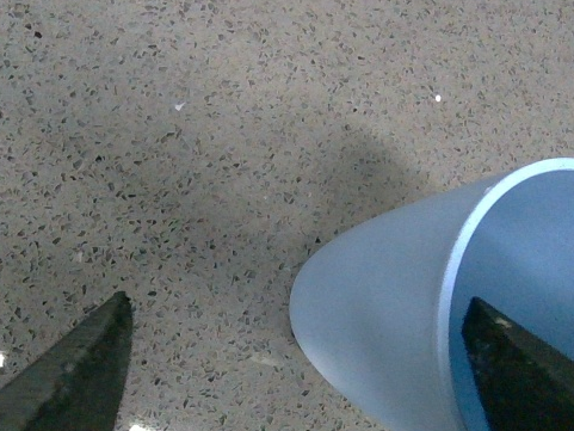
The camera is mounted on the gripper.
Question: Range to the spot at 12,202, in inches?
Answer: about 6.0 in

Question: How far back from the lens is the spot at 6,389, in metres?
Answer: about 0.067 m

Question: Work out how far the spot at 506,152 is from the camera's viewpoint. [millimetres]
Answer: about 247 mm

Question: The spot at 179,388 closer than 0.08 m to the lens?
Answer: no

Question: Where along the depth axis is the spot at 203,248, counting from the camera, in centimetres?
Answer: about 17.7 cm

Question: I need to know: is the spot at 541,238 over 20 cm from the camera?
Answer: no

